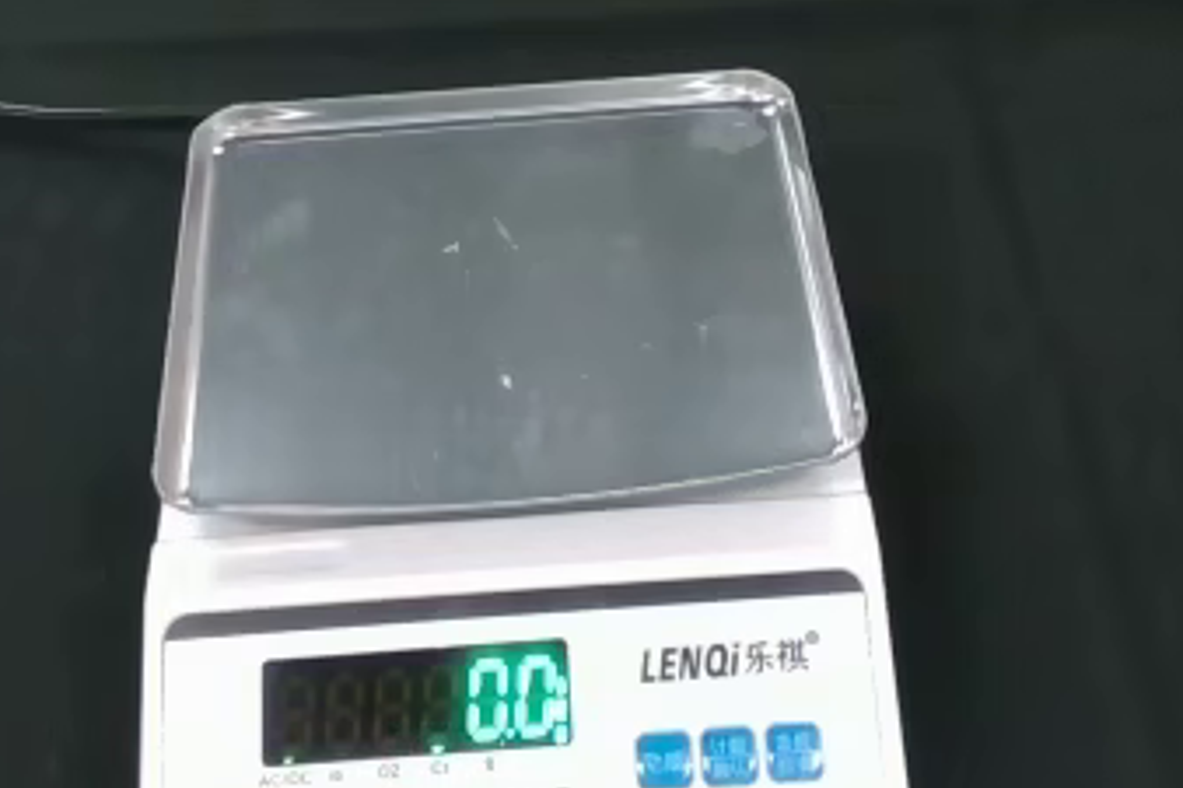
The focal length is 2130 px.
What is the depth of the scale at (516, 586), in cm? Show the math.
Real span ≈ 18.2 cm
Opposite edges: (163, 521), (861, 471)
Span in pixels = √((861 - 163)² + (521 - 471)²) = 700 px
Depth = focal length · real span / span in pixels = 2130 · 18.2 / 700 = 55.4 cm
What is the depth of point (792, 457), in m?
0.561
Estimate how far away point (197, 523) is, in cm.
55.4
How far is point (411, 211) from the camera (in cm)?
63.0
